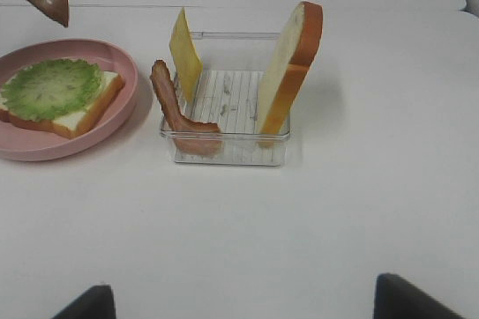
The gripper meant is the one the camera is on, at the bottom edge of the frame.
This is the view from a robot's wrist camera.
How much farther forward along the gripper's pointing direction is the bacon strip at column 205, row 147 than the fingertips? ~342 millimetres
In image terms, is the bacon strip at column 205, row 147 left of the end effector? Yep
